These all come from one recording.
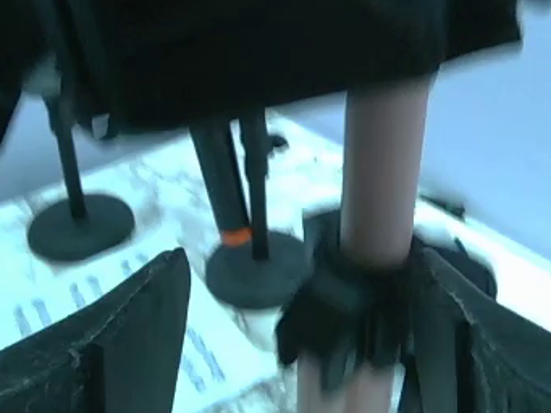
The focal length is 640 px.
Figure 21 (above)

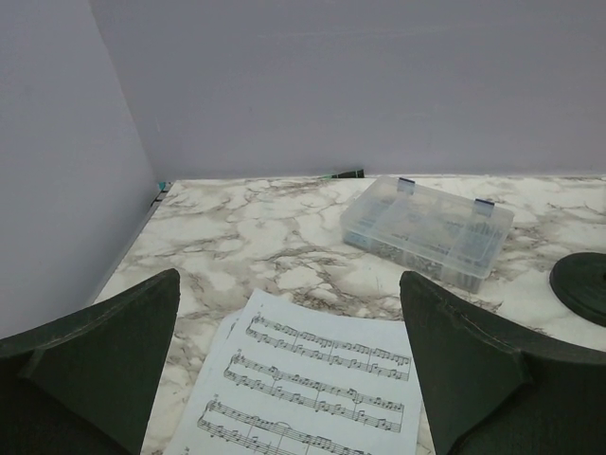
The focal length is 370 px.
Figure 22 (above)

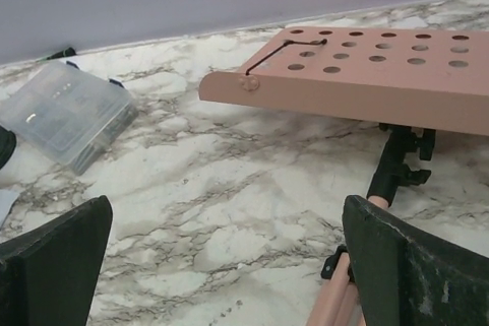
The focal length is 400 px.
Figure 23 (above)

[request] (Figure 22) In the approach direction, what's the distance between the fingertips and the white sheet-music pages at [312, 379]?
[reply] 4.5 cm
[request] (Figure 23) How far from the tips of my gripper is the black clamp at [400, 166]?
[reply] 28.1 cm
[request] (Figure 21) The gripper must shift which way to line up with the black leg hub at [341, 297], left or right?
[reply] Right
